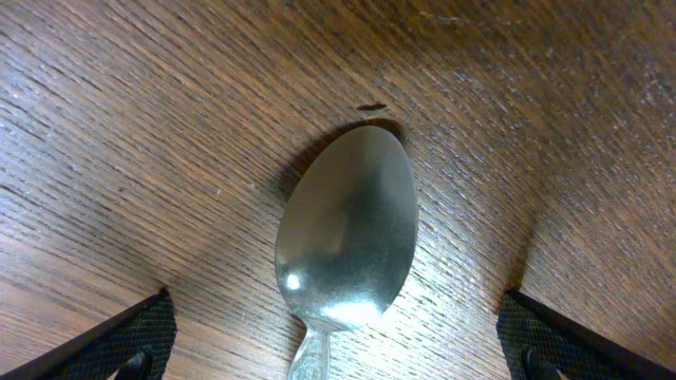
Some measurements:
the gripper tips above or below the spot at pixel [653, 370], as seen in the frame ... above
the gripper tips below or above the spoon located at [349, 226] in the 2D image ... below
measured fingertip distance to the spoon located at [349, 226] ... 40 millimetres
